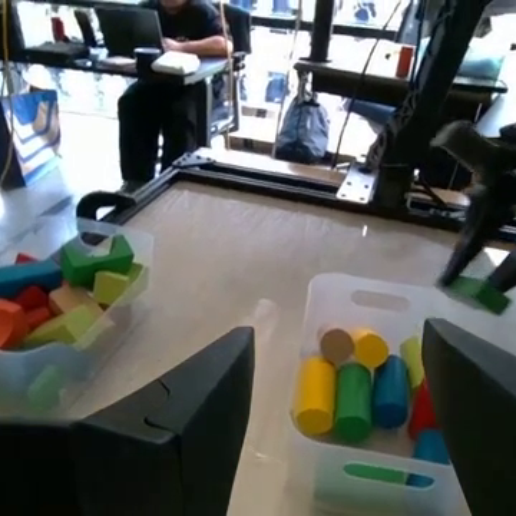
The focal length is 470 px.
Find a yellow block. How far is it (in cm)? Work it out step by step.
Position in the image: (314, 392)
Edge pixels: (296, 393), (335, 398)
Size in pixels = sqrt((335 - 296)**2 + (398 - 393)**2) = 39 px
Actual size ~ 3.2 cm
Depth = focal length * actual size / size in pixels = 470 * 3.2 / 39 = 38.6 cm
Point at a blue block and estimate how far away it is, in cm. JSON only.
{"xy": [9, 278], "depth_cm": 41.2}
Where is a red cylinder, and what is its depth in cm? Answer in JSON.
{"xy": [423, 422], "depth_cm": 36.3}
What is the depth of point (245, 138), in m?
3.21
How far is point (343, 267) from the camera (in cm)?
61.2
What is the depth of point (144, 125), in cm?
249.9
